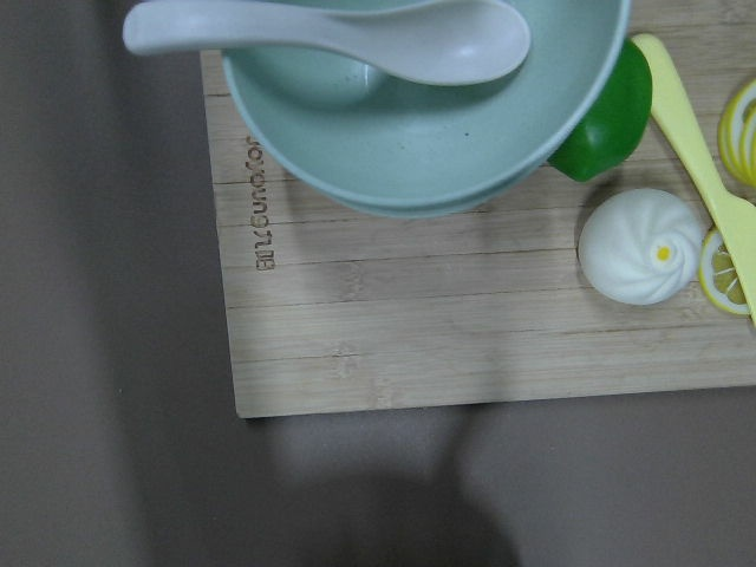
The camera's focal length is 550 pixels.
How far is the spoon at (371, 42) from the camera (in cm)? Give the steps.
Actual size ≈ 15.0 cm
Edge pixels: (124, 42), (529, 42)
Size in pixels = 529 - 124 = 405 px
Depth = focal length · actual size / size in pixels = 550 · 15.0 / 405 = 20.4 cm
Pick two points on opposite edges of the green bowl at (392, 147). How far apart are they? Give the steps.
Actual size ≈ 10.9 cm
Edge pixels: (265, 144), (602, 85)
Size in pixels = √((602 - 265)² + (144 - 85)²) = 342 px
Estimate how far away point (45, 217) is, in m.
0.301
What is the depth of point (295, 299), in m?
0.299
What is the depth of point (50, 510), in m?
0.326
